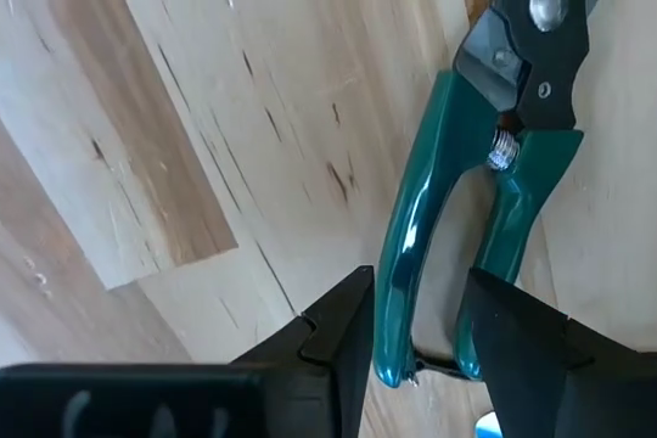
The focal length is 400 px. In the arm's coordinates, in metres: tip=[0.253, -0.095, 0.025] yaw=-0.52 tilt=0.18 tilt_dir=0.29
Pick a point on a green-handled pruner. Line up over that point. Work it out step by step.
Green-handled pruner: pixel (509, 79)
Spot straight below the gripper: (417, 282)
Error right in the image ≈ 0.025 m
Error up in the image ≈ 0.058 m
Image right, in the arm's axes = (cos(yaw), sin(yaw)) = (cos(-0.52), sin(-0.52)) = (0.868, -0.497)
Image up, in the arm's axes = (-sin(yaw), cos(yaw)) = (0.497, 0.868)
Move = error right · image right + error up · image up = 0.025 · (0.868, -0.497) + 0.058 · (0.497, 0.868) = (0.051, 0.038) m
New position = tip + move = (0.253, -0.095) + (0.051, 0.038) = (0.304, -0.057) m
Length of the move = √(0.051² + 0.038²) = 0.064 m
Already lined up (within 0.02 m)? 0.064 ≥ 0.02, so no
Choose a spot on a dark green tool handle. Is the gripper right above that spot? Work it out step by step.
Dark green tool handle: pixel (451, 146)
Spot straight below the gripper: (417, 282)
Error right in the image ≈ 0.009 m
Error up in the image ≈ 0.039 m
Image right, in the arm's axes = (cos(yaw), sin(yaw)) = (cos(-0.52), sin(-0.52)) = (0.868, -0.497)
Image up, in the arm's axes = (-sin(yaw), cos(yaw)) = (0.497, 0.868)
Move = error right · image right + error up · image up = 0.009 · (0.868, -0.497) + 0.039 · (0.497, 0.868) = (0.027, 0.029) m
New position = tip + move = (0.253, -0.095) + (0.027, 0.029) = (0.280, -0.066) m
Length of the move = √(0.027² + 0.029²) = 0.040 m
Lined up (within 0.02 m)? 0.040 ≥ 0.02, so no
